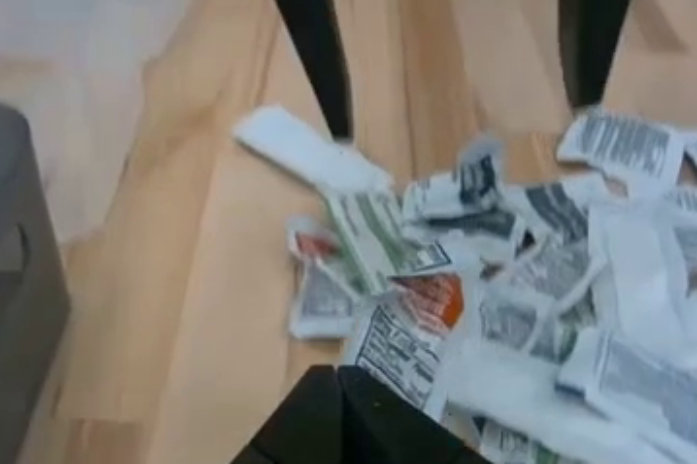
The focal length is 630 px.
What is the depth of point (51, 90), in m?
0.359
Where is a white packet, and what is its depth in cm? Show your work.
Pixel: (630, 146)
Endpoints: (572, 123), (678, 176)
Size in the image = sqrt((678 - 572)**2 + (176 - 123)**2) = 119 px
Physical size ~ 5.6 cm
Distance = focal length * physical size / size in the image = 630 * 5.6 / 119 = 29.6 cm
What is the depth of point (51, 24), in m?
0.403
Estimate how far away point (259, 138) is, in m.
0.326
